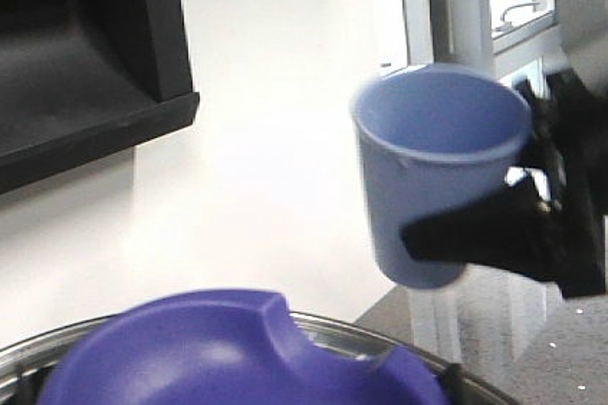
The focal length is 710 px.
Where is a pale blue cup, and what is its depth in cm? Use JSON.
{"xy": [443, 129], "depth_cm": 38.8}
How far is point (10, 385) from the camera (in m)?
0.17
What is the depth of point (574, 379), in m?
0.59
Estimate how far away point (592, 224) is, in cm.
32.7
